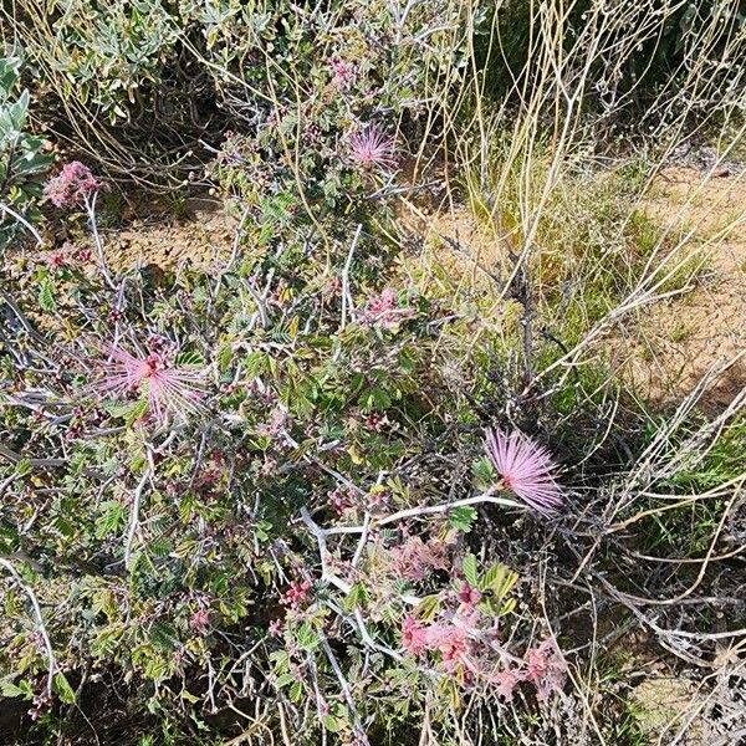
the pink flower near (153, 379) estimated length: 0.049 metres
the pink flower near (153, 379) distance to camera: 0.631 metres
